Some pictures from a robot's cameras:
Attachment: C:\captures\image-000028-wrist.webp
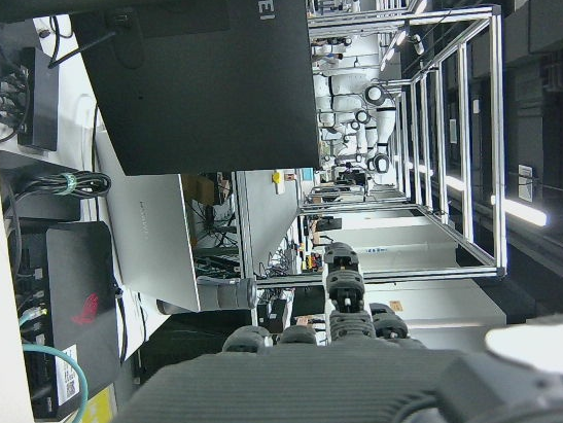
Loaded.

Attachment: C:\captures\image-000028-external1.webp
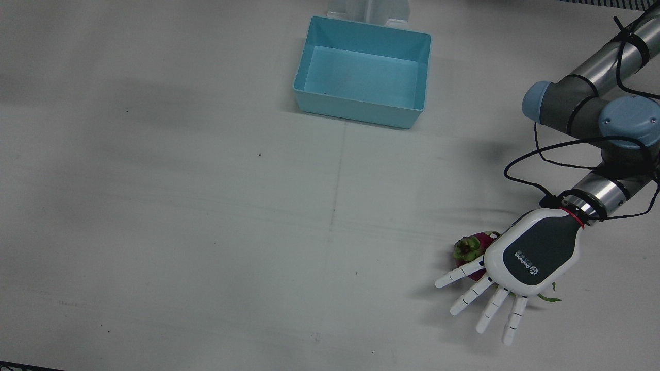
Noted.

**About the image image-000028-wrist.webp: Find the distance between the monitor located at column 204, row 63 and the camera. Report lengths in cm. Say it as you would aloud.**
Sixty-five centimetres.

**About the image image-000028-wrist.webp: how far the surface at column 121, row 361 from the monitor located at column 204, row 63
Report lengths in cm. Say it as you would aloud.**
Fifty-three centimetres.

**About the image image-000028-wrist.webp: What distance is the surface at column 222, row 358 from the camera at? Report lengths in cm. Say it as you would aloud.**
Ten centimetres.

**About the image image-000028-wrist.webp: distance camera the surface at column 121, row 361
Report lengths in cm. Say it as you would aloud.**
Eighty-four centimetres.

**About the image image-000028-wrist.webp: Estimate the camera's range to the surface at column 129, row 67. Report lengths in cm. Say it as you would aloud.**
Sixty-seven centimetres.

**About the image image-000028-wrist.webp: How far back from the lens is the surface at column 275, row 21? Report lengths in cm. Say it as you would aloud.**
Sixty-one centimetres.

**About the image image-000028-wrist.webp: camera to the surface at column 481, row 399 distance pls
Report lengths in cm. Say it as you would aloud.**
Seven centimetres.

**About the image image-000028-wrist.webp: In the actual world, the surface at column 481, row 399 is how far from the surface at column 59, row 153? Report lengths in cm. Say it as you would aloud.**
Seventy-nine centimetres.

